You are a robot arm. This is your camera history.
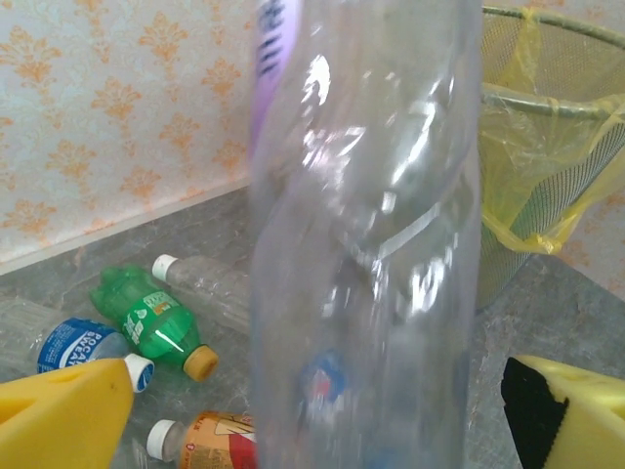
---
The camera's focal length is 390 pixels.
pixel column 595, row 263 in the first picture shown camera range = 57.7 cm.
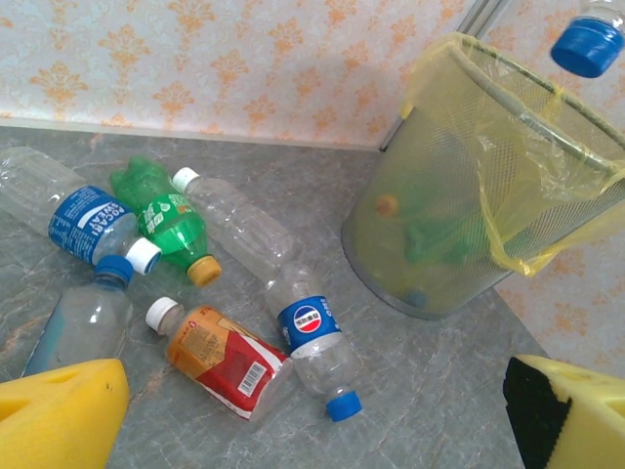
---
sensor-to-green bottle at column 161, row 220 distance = 37.5 cm.
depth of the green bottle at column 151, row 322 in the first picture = 36.6 cm.
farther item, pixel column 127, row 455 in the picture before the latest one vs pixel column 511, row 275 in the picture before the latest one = Pixel column 511, row 275 in the picture before the latest one.
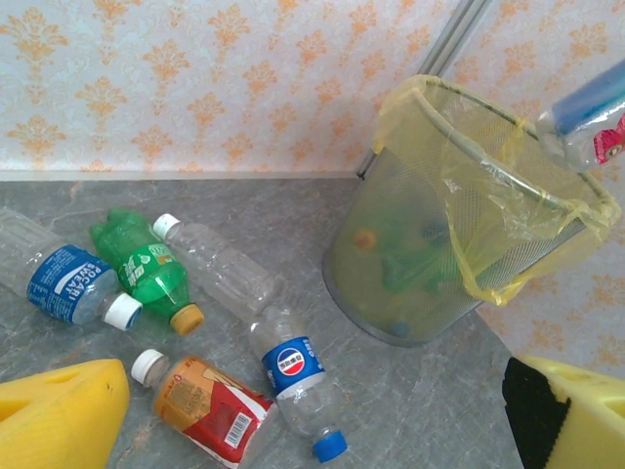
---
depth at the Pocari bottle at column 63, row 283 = 33.6 cm.
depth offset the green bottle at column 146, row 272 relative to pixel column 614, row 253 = -18.5 cm.
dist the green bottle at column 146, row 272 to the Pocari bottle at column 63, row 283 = 7.2 cm.
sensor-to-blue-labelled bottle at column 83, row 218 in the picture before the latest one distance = 33.3 cm.
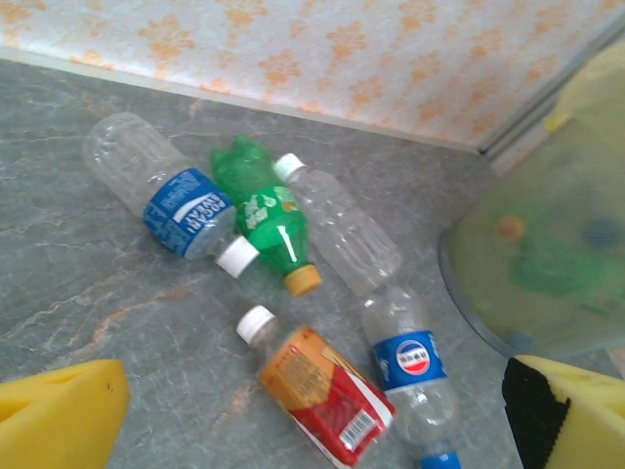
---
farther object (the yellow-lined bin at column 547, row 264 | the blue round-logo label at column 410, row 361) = The yellow-lined bin.
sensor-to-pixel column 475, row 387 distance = 40.5 cm.
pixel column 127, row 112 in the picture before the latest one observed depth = 52.0 cm.
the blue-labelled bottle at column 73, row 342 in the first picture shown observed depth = 33.9 cm.
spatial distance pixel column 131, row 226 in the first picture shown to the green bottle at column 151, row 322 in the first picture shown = 23.2 cm.
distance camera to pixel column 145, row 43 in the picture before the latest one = 46.9 cm.
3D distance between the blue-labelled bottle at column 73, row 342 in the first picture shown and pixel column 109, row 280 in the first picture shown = 8.2 cm.
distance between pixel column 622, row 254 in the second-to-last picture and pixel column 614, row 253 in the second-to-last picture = 0.9 cm.
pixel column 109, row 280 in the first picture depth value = 40.6 cm.
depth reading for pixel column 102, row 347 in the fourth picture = 26.8 cm.
